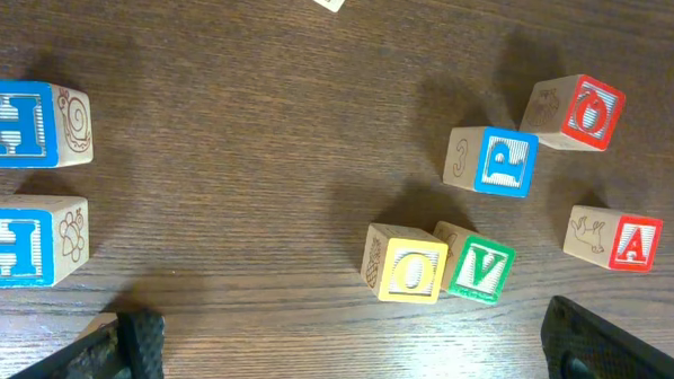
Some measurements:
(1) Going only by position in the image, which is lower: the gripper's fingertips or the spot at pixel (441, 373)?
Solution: The spot at pixel (441, 373).
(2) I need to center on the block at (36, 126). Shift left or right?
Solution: Left.
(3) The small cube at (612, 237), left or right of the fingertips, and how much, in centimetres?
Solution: Right by 14.6 centimetres.
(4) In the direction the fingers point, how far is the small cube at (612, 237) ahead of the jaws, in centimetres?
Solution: 9.4 centimetres.
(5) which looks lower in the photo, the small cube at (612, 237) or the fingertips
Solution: The fingertips.
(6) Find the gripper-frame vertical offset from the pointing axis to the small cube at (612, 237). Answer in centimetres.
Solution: Down by 3.2 centimetres.
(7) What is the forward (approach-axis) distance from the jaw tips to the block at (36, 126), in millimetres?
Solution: 55 millimetres.
